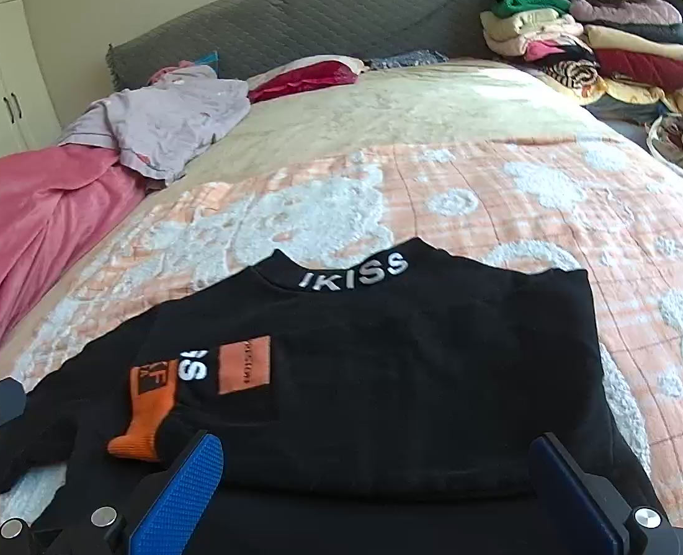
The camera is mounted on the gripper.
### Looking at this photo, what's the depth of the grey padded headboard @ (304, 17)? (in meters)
1.619

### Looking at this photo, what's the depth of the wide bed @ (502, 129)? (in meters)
0.633

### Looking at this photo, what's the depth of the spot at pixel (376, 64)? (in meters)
1.565

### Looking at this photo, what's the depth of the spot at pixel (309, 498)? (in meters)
0.181

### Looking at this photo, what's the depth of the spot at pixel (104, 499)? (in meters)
0.194

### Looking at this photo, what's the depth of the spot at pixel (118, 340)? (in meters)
0.328

